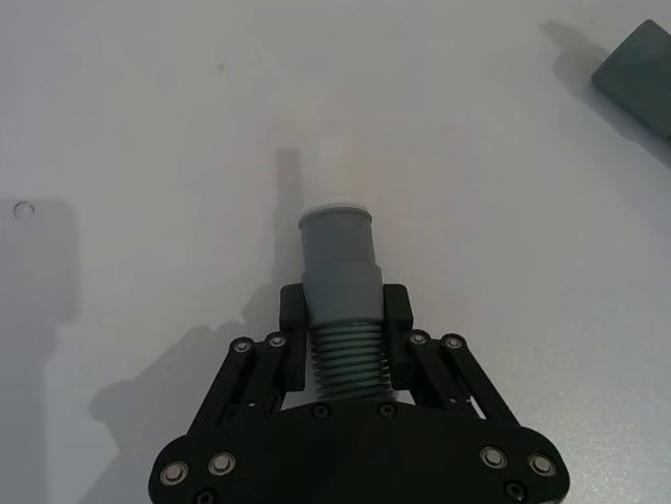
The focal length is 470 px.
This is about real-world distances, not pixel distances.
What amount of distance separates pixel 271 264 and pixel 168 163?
6.1cm

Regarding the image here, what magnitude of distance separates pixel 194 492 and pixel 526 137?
0.617 feet

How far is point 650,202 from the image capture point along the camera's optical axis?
201 millimetres

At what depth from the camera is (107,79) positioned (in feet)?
0.66

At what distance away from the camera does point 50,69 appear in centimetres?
19.9

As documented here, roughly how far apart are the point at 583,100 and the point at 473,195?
7.4 centimetres

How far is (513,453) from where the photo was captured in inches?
3.95

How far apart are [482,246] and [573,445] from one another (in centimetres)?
7.9

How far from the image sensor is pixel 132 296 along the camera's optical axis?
0.18 metres

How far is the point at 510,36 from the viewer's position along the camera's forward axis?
221mm

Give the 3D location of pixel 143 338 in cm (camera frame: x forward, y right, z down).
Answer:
(17.1, -7.1, 3.2)

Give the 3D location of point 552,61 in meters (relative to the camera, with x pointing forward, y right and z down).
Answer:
(0.219, 0.102, -0.089)

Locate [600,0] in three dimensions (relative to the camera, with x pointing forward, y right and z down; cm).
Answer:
(23.1, 13.1, -12.5)

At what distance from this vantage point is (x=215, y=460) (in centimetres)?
9.8

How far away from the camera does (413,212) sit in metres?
0.19

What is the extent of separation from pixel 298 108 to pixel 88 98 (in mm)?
90

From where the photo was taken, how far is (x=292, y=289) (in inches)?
6.62

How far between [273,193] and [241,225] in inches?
0.74

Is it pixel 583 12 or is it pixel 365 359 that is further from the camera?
pixel 583 12
